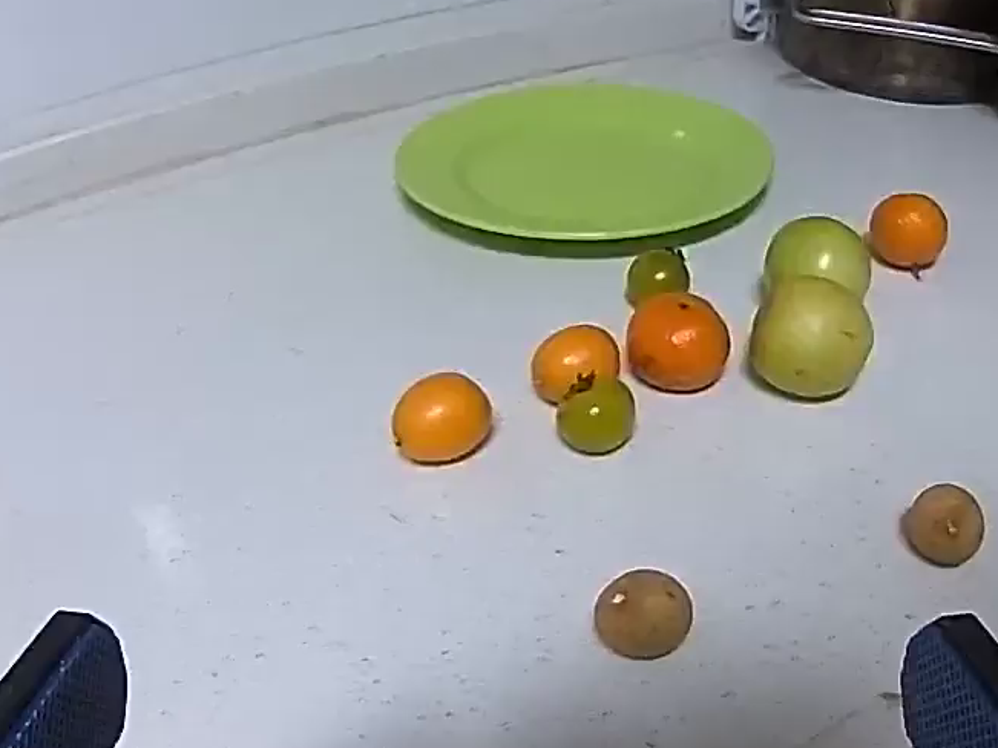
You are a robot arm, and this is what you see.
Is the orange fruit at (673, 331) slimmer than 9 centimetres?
Yep
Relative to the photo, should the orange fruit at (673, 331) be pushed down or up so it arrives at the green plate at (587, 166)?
Up
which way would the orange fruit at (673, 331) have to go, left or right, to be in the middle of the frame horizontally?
Left
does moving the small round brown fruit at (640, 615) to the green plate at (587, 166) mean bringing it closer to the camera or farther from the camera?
Farther
